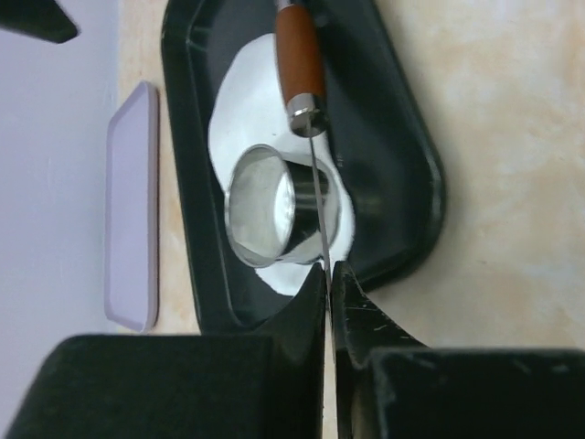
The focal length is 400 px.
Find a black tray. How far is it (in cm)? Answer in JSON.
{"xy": [387, 159], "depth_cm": 19.8}
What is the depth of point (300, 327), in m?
0.089
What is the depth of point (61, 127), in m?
0.605
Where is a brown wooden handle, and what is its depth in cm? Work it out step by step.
Location: (301, 68)
Endpoints: (277, 56), (319, 50)
Apparent size = sqrt((319 - 277)^2 + (56 - 50)^2) = 42 px
Physical size: about 2.2 cm
Depth = focal length * physical size / apparent size = 400 * 2.2 / 42 = 21.0 cm
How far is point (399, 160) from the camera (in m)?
0.192
